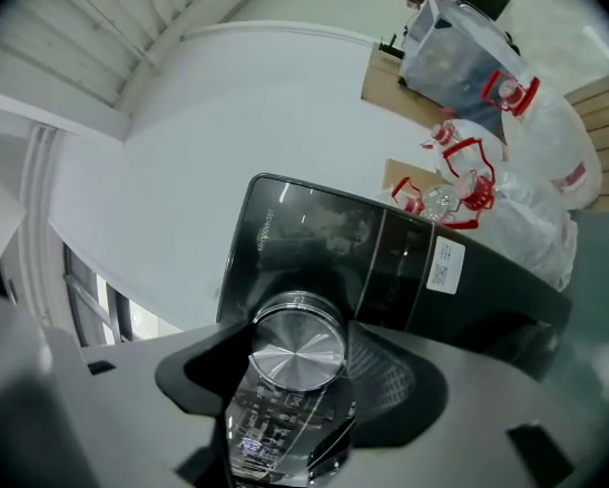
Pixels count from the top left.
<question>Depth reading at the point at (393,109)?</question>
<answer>806 millimetres</answer>
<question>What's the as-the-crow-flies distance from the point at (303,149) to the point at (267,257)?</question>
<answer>911 millimetres</answer>
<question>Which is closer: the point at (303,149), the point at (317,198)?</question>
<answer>the point at (317,198)</answer>
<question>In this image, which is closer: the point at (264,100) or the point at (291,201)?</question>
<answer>the point at (291,201)</answer>
